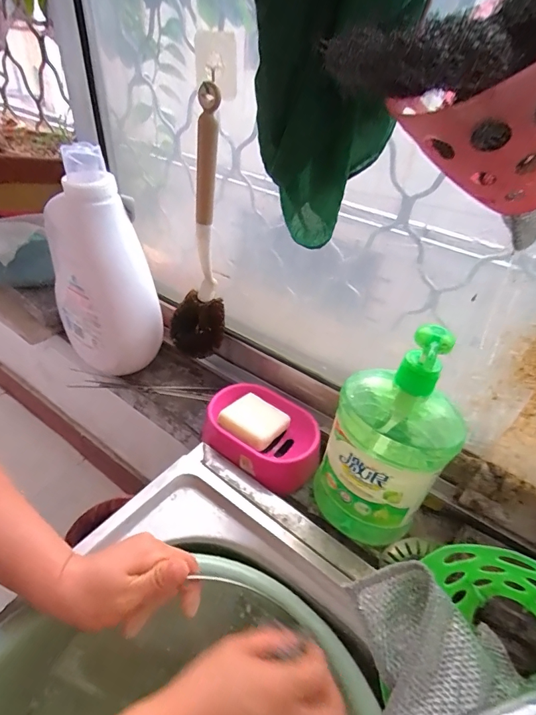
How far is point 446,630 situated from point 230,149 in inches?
25.68

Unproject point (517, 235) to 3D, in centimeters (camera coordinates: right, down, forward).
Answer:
(18.7, -9.2, 29.3)

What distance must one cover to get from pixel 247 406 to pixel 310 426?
0.088 metres

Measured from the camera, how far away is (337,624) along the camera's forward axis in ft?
1.237

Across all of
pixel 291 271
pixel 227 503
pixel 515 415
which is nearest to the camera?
pixel 515 415

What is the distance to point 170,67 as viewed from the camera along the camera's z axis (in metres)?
1.038

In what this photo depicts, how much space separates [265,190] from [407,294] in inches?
10.64

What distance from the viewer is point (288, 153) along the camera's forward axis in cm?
31.6

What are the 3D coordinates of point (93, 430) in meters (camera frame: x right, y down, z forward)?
(-0.533, 0.223, 1.195)

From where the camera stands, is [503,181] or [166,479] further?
[166,479]

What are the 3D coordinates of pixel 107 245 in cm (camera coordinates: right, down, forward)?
(-21.0, -14.6, 51.2)

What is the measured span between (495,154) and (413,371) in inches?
6.90

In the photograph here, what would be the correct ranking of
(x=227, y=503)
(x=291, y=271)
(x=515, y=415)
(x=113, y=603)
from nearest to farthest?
1. (x=113, y=603)
2. (x=515, y=415)
3. (x=227, y=503)
4. (x=291, y=271)

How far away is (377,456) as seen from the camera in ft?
1.235

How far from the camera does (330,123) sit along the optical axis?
0.887ft

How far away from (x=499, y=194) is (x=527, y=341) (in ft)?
0.521

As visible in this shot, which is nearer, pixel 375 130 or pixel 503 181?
pixel 503 181

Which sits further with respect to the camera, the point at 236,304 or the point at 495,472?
the point at 236,304

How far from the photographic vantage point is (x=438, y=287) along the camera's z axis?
1.736ft

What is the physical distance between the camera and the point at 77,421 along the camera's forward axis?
122.0 cm

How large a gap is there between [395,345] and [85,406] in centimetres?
93.2

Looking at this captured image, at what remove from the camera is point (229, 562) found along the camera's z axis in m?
0.413

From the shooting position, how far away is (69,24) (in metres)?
0.477
